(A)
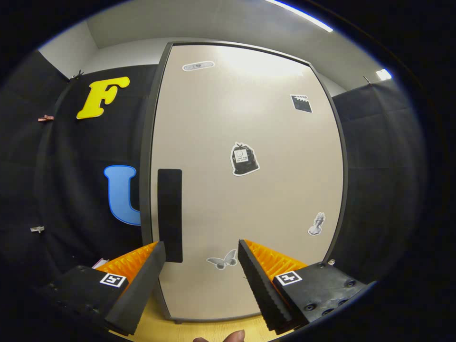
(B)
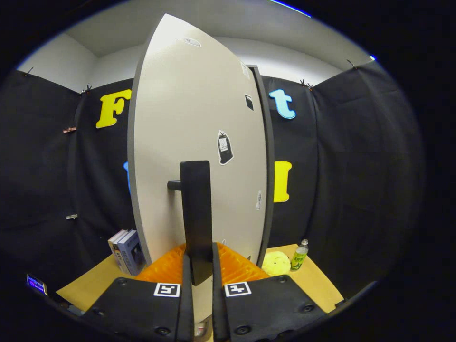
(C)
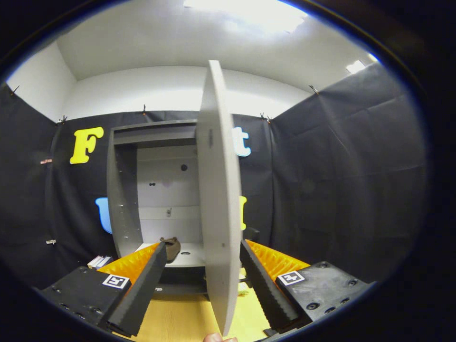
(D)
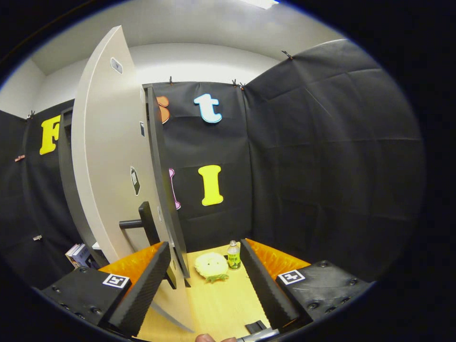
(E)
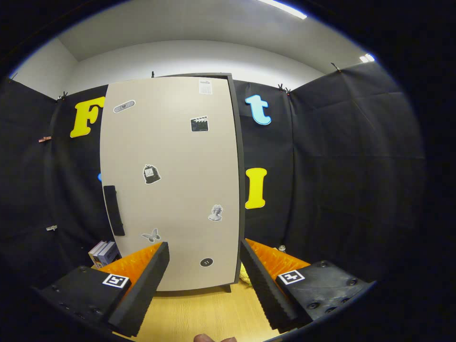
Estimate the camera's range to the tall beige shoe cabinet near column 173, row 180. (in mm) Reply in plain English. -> I'd estimate 332 mm.
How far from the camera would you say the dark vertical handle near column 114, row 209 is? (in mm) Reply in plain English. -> It's roughly 273 mm from the lens.
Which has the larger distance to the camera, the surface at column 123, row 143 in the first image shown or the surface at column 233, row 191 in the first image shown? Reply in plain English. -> The surface at column 123, row 143 in the first image shown is the farther one.
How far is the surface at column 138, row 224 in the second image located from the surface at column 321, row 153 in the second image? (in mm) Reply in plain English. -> Approximately 1177 mm.
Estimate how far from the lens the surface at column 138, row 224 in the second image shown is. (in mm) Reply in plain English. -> I'd say 106 mm.
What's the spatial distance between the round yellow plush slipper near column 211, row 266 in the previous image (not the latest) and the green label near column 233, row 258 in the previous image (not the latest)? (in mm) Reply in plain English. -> Straight line: 108 mm.
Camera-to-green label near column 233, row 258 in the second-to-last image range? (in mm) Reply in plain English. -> About 612 mm.
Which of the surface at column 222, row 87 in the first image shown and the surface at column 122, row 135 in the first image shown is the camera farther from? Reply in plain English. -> I think the surface at column 122, row 135 in the first image shown.
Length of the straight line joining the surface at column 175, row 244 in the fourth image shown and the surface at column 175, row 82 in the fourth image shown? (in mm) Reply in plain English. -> Just about 1152 mm.
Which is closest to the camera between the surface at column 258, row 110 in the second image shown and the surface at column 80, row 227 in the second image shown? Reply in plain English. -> The surface at column 258, row 110 in the second image shown.
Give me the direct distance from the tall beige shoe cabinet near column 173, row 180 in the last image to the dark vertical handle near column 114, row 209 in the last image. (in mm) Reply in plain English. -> About 163 mm apart.
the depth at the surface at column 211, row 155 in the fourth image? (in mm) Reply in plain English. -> 1032 mm, roughly.
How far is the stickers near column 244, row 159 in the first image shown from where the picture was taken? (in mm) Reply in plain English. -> The camera is 210 mm from the stickers near column 244, row 159 in the first image shown.
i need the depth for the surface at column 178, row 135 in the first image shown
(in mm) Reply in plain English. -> That's 194 mm.
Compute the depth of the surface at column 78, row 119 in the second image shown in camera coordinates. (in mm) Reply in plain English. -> I'd say 644 mm.
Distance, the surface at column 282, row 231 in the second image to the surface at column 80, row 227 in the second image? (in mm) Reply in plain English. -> Estimated: 1448 mm.
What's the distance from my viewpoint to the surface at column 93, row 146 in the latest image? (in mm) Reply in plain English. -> Its depth is about 632 mm.
